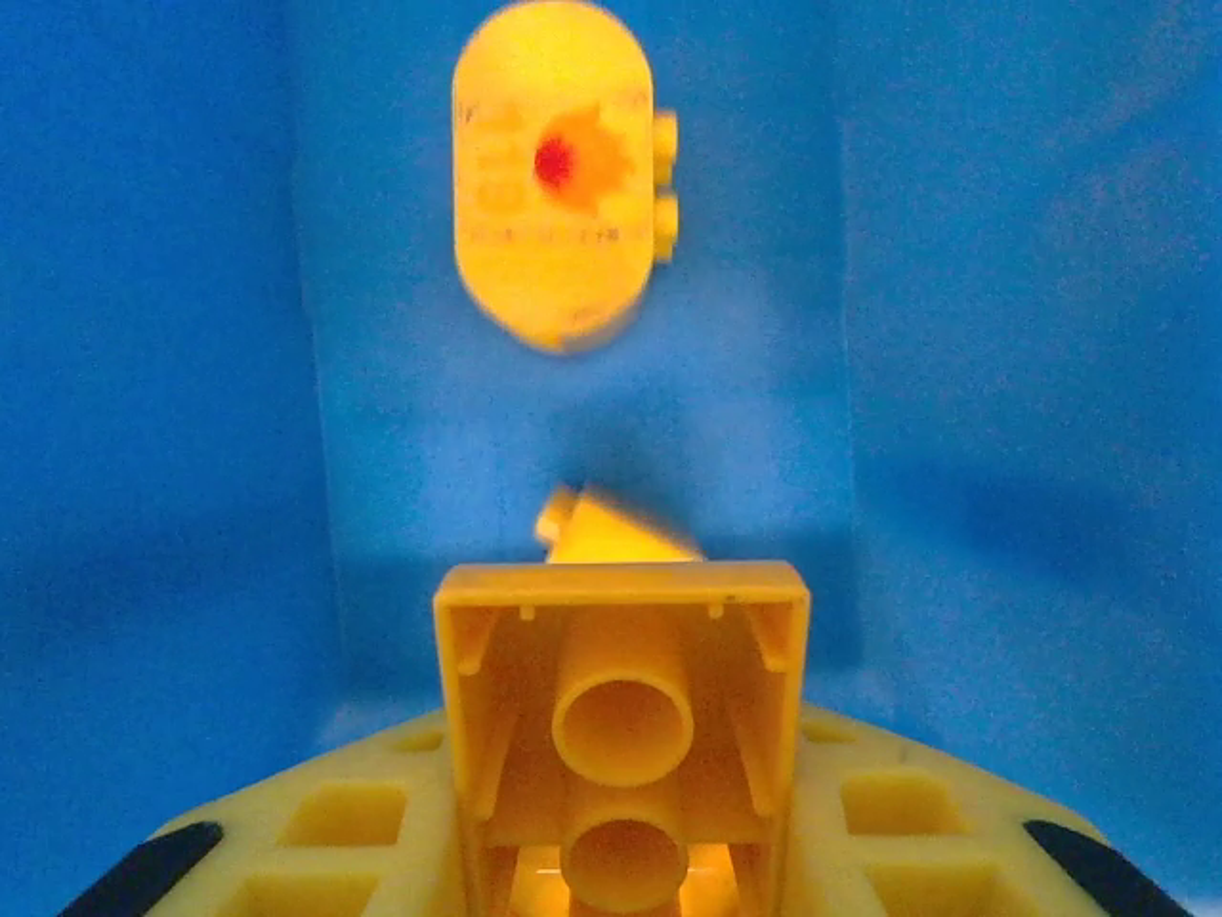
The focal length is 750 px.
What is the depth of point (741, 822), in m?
0.07
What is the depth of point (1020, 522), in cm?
10.7
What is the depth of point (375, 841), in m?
0.07
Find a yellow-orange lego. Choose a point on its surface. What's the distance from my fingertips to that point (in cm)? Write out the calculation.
Where the fingertips would meet: pixel (621, 741), depth ≈ 9.3 cm
Yellow-orange lego: pixel (566, 151), depth ≈ 14.0 cm
Forward = object depth - fingertip depth = 14.0 - 9.3 = 4.7 cm
Right of the fingertips ≈ -1.0 cm
Down from the fingertips ≈ -9.3 cm
Distance = sqrt(forward^2 + right^2 + down^2) = sqrt(4.7^2 + (-1.0)^2 + (-9.3)^2) = 10.5 cm
